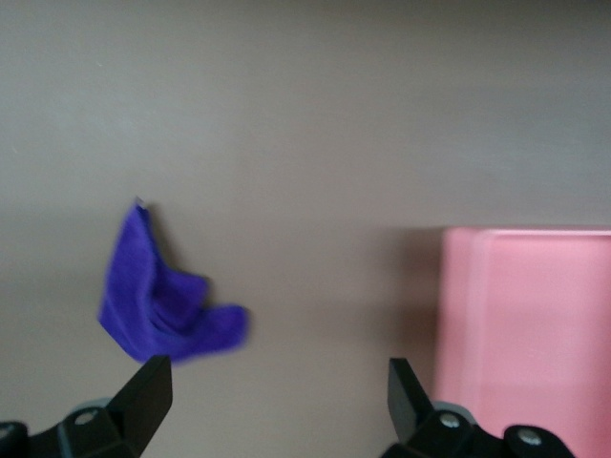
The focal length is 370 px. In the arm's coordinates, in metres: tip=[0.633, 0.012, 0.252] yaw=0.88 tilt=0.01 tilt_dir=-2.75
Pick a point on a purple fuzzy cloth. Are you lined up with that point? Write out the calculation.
Purple fuzzy cloth: pixel (154, 314)
Where the gripper would land: (299, 258)
Gap right in the image ≈ -0.142 m
Gap up in the image ≈ -0.043 m
Image right, in the arm's axes = (cos(yaw), sin(yaw)) = (cos(0.88), sin(0.88)) = (0.637, 0.771)
Image up, in the arm's axes = (-sin(yaw), cos(yaw)) = (-0.771, 0.637)
Move = gap right * image right + gap up * image up = -0.142 * (0.637, 0.771) + (-0.043) * (-0.771, 0.637) = (-0.057, -0.137) m
Target = tip + move = (0.633, 0.012) + (-0.057, -0.137) = (0.576, -0.125) m
Length of the move = sqrt((-0.057)^2 + (-0.137)^2) = 0.148 m
Lined up (within 0.02 m)? 0.148 >= 0.02, so no
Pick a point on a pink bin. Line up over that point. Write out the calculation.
Pink bin: pixel (525, 353)
Where the gripper would land: (299, 258)
Gap right in the image ≈ 0.265 m
Gap up in the image ≈ -0.116 m
Image right, in the arm's axes = (cos(yaw), sin(yaw)) = (cos(0.88), sin(0.88)) = (0.637, 0.771)
Image up, in the arm's axes = (-sin(yaw), cos(yaw)) = (-0.771, 0.637)
Move = gap right * image right + gap up * image up = 0.265 * (0.637, 0.771) + (-0.116) * (-0.771, 0.637) = (0.258, 0.130) m
Target = tip + move = (0.633, 0.012) + (0.258, 0.130) = (0.891, 0.142) m
Length of the move = sqrt(0.258^2 + 0.130^2) = 0.289 m
Lined up already (within 0.02 m)? 0.289 >= 0.02, so no
